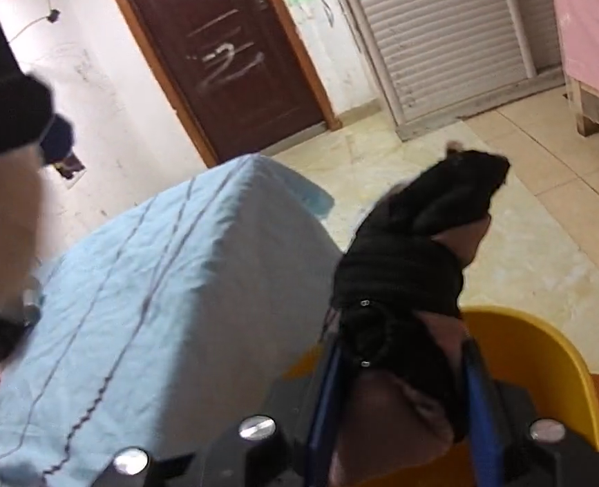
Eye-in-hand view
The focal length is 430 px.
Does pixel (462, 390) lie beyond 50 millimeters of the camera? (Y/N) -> Y
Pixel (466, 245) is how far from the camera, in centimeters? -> about 11.6 centimeters
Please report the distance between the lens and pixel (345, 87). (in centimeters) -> about 248.5 centimeters
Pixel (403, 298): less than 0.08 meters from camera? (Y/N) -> N
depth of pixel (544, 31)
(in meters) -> about 1.667 meters
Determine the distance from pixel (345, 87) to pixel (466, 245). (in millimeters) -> about 2563 millimeters
